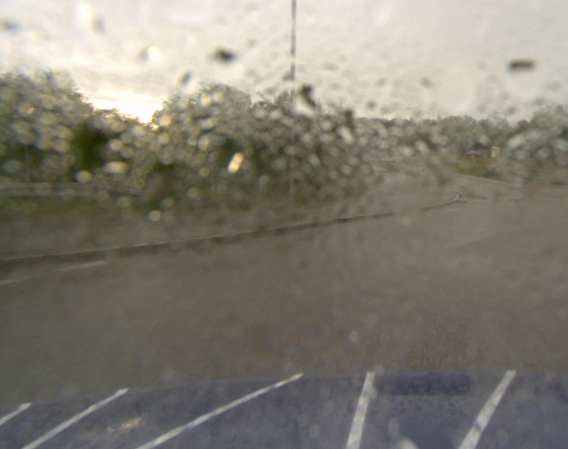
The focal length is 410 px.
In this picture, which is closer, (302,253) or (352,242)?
(302,253)

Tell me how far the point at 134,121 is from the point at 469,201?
53.7 ft

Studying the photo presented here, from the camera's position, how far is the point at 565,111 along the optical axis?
66855 millimetres

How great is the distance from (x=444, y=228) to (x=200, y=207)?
6.33 meters

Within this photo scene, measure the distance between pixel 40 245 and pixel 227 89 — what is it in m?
18.7

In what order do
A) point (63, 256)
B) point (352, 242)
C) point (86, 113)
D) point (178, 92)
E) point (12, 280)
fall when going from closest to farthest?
point (12, 280) → point (63, 256) → point (352, 242) → point (86, 113) → point (178, 92)

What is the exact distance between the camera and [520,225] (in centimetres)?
960

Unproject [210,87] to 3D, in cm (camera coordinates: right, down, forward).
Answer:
(-406, -802, 2469)

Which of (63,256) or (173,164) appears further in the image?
(173,164)

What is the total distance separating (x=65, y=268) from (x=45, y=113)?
48.3 feet

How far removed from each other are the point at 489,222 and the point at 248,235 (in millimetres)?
6155

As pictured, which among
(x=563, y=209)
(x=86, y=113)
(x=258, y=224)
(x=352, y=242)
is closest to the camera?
(x=352, y=242)

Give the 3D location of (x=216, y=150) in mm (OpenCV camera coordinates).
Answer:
(-3061, -3682, 21111)

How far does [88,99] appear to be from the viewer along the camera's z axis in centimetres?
2046

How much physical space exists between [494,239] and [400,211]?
4434 millimetres

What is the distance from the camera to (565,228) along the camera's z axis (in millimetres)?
8966

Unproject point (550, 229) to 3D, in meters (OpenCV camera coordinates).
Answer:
(6.39, 0.20, 8.94)

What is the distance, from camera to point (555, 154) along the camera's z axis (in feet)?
154

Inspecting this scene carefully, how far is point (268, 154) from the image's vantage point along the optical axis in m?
21.2

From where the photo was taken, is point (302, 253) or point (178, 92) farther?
point (178, 92)

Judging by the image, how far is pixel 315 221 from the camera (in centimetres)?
1108

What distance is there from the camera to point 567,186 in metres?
20.1

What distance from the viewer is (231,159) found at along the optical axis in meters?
20.8
